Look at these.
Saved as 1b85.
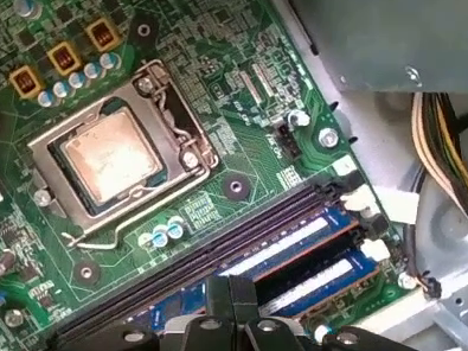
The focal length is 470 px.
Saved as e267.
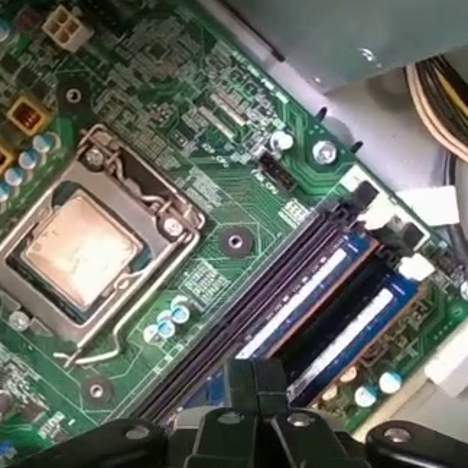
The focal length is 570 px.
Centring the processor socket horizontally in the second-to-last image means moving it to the right.
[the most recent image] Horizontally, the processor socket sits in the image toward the left.
